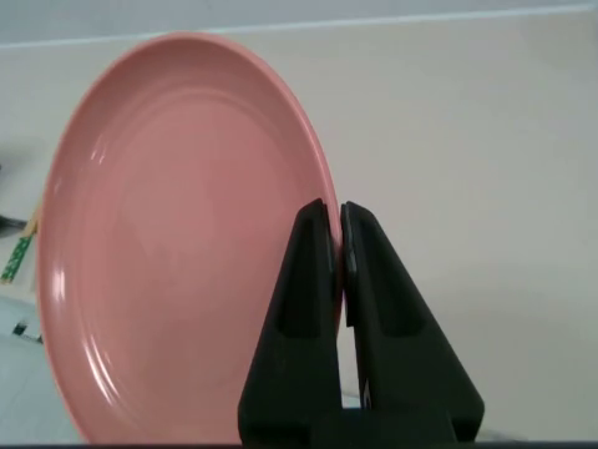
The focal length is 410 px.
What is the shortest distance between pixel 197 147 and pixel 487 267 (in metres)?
0.313

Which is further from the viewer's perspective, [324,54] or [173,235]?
[324,54]

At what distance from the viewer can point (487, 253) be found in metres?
0.387

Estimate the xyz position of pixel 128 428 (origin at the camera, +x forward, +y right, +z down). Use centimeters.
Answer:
(17.4, -7.3, 8.7)

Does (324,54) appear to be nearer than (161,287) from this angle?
No

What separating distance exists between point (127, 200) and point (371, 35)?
0.564 metres

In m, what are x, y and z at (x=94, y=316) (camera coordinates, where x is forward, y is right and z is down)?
(0.191, -0.096, 0.043)

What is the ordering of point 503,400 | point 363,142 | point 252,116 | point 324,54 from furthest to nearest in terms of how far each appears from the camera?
point 324,54
point 363,142
point 503,400
point 252,116

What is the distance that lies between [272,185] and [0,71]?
1.096 meters

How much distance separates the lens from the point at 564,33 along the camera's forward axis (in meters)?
0.527

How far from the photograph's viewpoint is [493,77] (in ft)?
1.691

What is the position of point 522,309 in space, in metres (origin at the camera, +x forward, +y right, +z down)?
(0.350, 0.195, 0.075)

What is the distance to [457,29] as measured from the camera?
58.8cm

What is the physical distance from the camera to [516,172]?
0.429m

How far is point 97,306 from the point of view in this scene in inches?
7.52

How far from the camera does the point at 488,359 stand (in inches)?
13.21

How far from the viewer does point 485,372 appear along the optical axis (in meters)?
0.331

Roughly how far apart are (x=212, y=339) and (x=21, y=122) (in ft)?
2.696

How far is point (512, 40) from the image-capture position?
0.545m

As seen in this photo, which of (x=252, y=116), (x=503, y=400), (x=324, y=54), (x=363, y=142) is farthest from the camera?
(x=324, y=54)

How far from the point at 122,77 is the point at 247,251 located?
0.090 meters

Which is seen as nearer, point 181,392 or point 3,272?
point 181,392

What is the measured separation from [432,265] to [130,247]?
297mm
